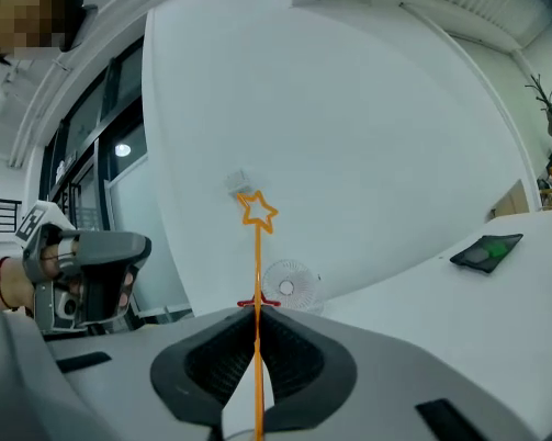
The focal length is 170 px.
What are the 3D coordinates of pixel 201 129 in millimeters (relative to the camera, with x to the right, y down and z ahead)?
(-330, -415, 651)

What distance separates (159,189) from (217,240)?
373 mm

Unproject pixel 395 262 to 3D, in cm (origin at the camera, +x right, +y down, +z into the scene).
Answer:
(44.9, 15.4, 54.7)

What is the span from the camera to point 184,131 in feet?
2.164

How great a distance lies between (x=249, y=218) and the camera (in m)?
0.611

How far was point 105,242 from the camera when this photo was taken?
0.382 ft

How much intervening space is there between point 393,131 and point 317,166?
0.382m

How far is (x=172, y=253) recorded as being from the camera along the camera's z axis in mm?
611

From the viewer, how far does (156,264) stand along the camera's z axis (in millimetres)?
986

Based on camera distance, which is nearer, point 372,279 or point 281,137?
point 372,279

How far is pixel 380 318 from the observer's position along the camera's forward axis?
303 mm

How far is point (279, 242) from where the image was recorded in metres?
0.595

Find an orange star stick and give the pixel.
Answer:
(257, 262)

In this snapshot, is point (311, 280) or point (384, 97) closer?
point (311, 280)

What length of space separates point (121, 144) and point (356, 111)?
201.9 centimetres

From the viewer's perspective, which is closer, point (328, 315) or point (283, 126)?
point (328, 315)

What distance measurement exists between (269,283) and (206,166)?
0.527 meters

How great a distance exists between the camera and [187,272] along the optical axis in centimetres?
60.4
